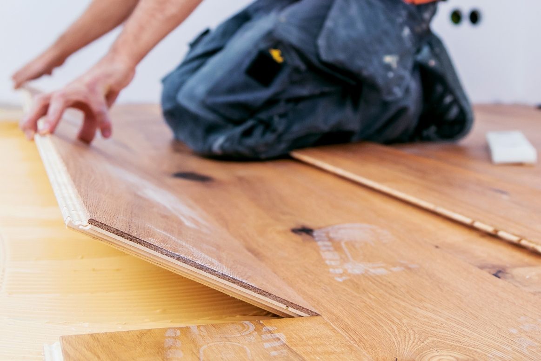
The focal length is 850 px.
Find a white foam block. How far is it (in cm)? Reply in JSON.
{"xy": [510, 148], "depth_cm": 136.2}
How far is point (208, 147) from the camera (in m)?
1.409
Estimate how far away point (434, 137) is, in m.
1.556
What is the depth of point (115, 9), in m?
1.487
